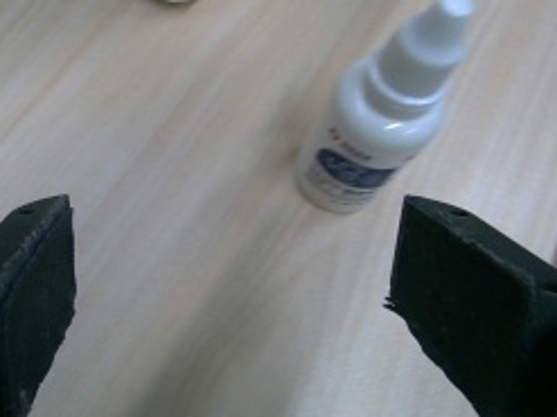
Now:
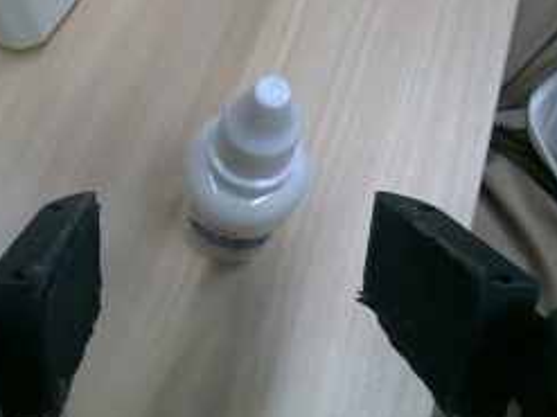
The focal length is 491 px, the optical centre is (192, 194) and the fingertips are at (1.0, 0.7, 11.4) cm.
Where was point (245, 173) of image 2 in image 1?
[403, 88]
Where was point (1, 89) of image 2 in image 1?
[147, 33]
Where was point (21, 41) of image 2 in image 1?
out of view
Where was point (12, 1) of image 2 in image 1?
out of view
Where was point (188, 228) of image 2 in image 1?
[306, 167]
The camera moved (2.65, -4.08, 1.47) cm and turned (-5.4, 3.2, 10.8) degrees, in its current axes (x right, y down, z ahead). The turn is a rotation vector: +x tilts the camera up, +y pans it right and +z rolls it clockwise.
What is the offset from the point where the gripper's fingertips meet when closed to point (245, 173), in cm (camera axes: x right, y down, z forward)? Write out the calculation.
In image 1: (403, 88)
Lens distortion: small
Without the rotation = (403, 88) rotated by (5.4, -3.2, -10.8) degrees = (349, 6)
Shift in y = 6 - 173 = -167 px
Pixels from centre = 6 - 194 = -188 px
Depth = (focal length * move down - pixels from centre * move ahead) / shift = (491 * (-4.08) - (-188) * 1.47) / (-167) = (-2003.28 - (-276.36)) / (-167) = -1726.92 / (-167) = 10.3 cm
Right of the camera = (x - centre x) * depth / focal length = (245 - 192) * 10.3 / 491 = 1.1 cm
Down from the camera = (y - centre y) * depth / focal length = (173 - 194) * 10.3 / 491 = -0.4 cm
From the fingertips = (right, down, depth) - fingertips = (1.1, -0.4, 10.3) - (1.0, 0.7, 11.4) = (0.1, -1.1, -1.1) cm
If I closed now, would that point be between the fingertips? maybe
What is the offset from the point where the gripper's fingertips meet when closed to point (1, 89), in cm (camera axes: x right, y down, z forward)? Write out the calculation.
In image 1: (147, 33)
Lens distortion: small
Without the rotation = (147, 33) rotated by (5.4, -3.2, -10.8) degrees = (82, -7)
Shift in y = -7 - 89 = -96 px
Pixels from centre = -7 - 194 = -201 px
Depth = (focal length * move down - pixels from centre * move ahead) / shift = (491 * (-4.08) - (-201) * 1.47) / (-96) = (-2003.28 - (-295.47)) / (-96) = -1707.81 / (-96) = 17.8 cm
Right of the camera = (x - centre x) * depth / focal length = (1 - 192) * 17.8 / 491 = -6.9 cm
Down from the camera = (y - centre y) * depth / focal length = (89 - 194) * 17.8 / 491 = -3.8 cm
From the fingertips = (right, down, depth) - fingertips = (-6.9, -3.8, 17.8) - (1.0, 0.7, 11.4) = (-7.9, -4.5, 6.4) cm
If I closed now, would that point be between the fingertips? no
